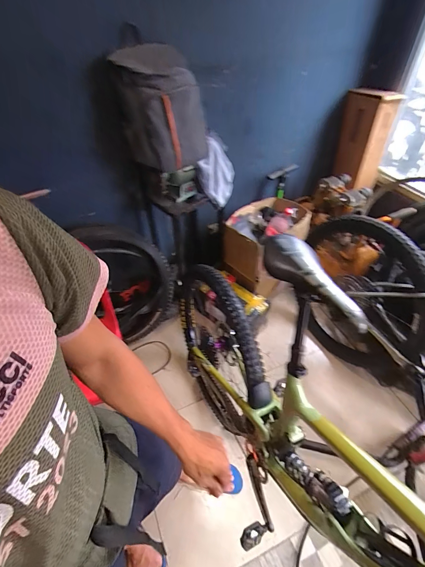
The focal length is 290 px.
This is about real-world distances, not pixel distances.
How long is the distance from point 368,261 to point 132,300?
1.32m

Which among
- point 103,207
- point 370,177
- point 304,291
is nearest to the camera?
point 304,291

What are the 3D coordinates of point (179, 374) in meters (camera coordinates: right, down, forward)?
(-0.166, 0.460, 1.485)

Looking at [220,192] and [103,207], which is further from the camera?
[103,207]

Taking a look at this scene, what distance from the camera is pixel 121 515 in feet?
1.47

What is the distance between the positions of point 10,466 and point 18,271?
14.3cm

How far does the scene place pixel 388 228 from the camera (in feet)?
3.74

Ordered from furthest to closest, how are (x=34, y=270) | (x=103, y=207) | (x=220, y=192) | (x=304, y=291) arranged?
(x=103, y=207) > (x=220, y=192) > (x=304, y=291) > (x=34, y=270)

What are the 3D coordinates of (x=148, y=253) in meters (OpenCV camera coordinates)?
(-0.308, -0.143, 1.411)

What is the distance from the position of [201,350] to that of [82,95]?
1.06 metres

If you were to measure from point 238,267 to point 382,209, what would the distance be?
0.90 m

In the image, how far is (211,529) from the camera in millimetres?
1097

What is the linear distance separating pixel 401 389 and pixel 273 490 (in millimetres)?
744

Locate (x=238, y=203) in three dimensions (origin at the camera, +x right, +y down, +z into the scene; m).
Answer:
(0.148, -0.458, 1.691)

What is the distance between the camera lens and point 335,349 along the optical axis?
153.1cm

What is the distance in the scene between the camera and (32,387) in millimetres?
225

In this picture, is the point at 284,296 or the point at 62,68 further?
the point at 284,296

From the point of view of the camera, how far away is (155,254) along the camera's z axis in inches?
55.99

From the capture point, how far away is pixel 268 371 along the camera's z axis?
1505 mm

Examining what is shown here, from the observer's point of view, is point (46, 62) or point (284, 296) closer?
point (46, 62)

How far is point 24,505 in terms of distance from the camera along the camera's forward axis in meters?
0.23

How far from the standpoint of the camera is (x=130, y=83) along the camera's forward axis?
96.6cm

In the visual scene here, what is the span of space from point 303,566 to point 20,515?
3.956 feet
